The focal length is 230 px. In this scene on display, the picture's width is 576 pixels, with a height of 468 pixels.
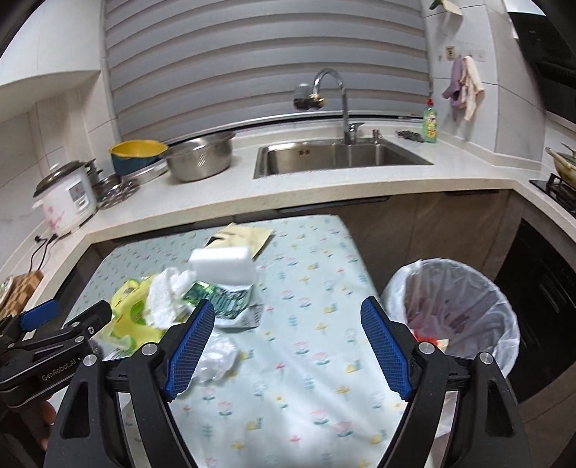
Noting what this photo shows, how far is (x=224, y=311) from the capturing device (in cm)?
31.3

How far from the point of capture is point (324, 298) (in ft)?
1.104

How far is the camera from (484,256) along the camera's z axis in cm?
75.6

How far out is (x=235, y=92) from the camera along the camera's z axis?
894 millimetres

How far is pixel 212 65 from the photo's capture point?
31.55 inches

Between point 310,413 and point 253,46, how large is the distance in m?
1.199

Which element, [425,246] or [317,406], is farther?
[425,246]

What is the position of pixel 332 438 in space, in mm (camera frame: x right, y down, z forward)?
(47, 213, 166)

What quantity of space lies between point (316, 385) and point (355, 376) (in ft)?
0.159

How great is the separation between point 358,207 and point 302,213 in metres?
0.148

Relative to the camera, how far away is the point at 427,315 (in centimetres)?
42.3

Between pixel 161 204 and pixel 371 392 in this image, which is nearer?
pixel 371 392

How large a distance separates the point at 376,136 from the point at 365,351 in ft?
3.016

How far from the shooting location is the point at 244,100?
92.3 centimetres

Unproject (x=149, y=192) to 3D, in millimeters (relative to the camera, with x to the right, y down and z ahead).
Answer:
(-484, -148, 697)

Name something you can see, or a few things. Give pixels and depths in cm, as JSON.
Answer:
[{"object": "tablecloth", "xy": [305, 364], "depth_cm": 25.1}, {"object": "lined trash bin", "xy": [453, 309], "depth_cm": 37.4}, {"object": "white sponge", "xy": [223, 267], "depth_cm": 34.8}]

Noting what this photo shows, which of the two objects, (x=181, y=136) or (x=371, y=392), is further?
(x=181, y=136)

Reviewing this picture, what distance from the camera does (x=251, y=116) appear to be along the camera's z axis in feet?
3.191
